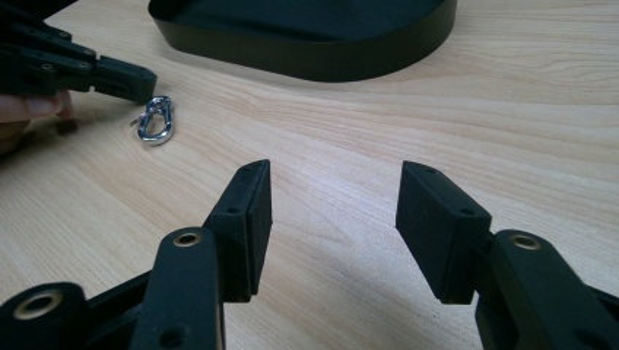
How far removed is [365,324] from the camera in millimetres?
121

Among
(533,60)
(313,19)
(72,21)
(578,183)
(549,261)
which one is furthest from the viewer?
(72,21)

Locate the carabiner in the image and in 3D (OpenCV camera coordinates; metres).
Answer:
(155, 137), at (-0.106, -0.026, 0.218)

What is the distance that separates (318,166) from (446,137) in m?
0.07

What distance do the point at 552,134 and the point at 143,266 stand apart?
0.21 metres

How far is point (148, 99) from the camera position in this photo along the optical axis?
249 millimetres

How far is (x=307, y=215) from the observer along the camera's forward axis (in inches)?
6.20

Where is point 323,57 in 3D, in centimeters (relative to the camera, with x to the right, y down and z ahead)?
(0.9, -7.6, 20.5)

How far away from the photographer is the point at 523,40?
20.3 centimetres

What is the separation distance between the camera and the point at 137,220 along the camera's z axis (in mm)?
180

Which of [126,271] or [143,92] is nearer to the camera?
[126,271]

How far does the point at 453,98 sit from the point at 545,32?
0.09 m

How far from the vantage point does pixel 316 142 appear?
0.19 m

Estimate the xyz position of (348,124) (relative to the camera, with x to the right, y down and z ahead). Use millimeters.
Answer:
(24, -30, 191)

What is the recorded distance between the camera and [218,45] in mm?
259

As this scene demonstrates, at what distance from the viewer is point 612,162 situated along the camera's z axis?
140 millimetres

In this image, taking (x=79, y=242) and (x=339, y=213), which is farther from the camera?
(x=79, y=242)

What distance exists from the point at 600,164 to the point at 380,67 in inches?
4.92
